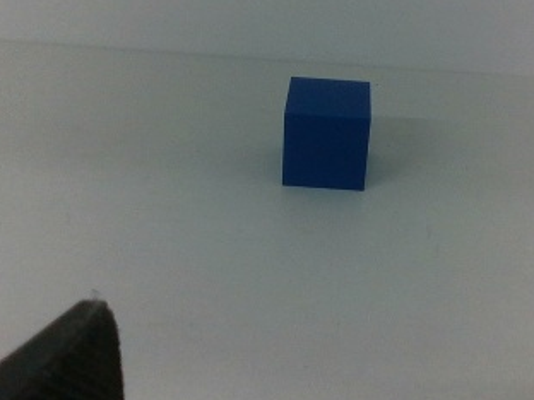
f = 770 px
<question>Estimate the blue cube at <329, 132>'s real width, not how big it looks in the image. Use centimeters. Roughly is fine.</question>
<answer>5 centimeters, roughly.</answer>
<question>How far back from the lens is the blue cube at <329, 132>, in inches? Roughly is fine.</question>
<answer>Approximately 18 inches.</answer>
